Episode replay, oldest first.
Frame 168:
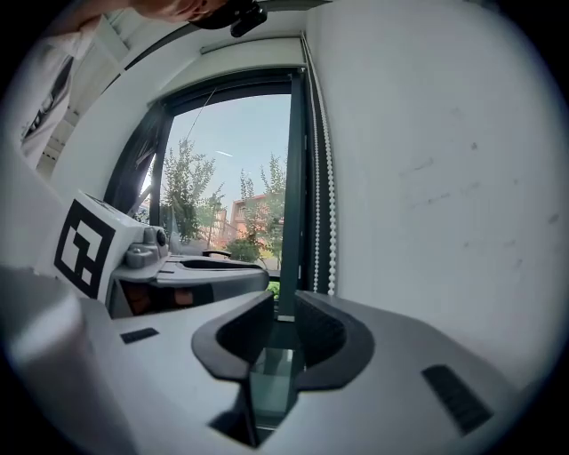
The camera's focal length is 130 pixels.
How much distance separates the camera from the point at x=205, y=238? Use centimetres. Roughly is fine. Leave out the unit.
49
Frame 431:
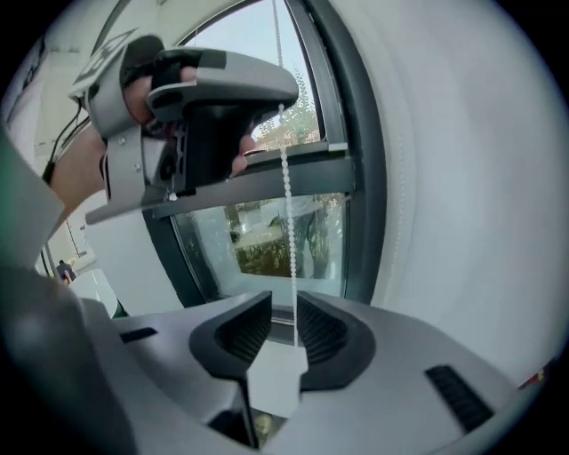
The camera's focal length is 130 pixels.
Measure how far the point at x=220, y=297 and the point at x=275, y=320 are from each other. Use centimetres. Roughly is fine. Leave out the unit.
42
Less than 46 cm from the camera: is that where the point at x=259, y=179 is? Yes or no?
Yes.
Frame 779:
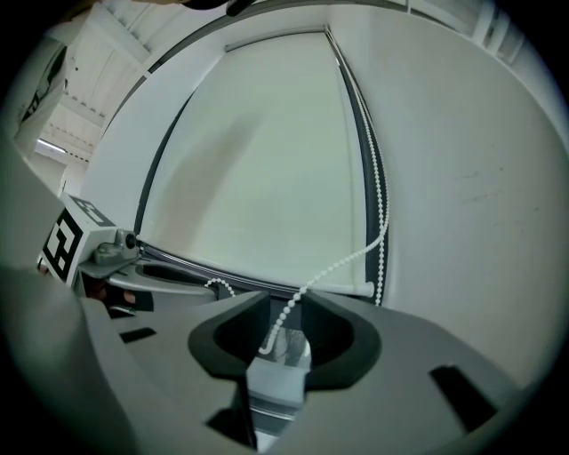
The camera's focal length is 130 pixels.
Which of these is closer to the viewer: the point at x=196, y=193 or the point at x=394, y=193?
point at x=394, y=193
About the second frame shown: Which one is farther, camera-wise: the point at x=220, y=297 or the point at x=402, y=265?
point at x=220, y=297
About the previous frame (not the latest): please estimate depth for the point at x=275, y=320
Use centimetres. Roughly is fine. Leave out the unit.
55
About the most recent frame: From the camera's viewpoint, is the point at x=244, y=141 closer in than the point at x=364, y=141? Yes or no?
No.
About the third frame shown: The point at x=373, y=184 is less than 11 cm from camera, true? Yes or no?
No.
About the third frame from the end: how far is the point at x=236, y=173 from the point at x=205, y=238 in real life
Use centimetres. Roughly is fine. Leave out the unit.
28
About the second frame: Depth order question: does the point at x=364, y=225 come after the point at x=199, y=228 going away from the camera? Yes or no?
No.
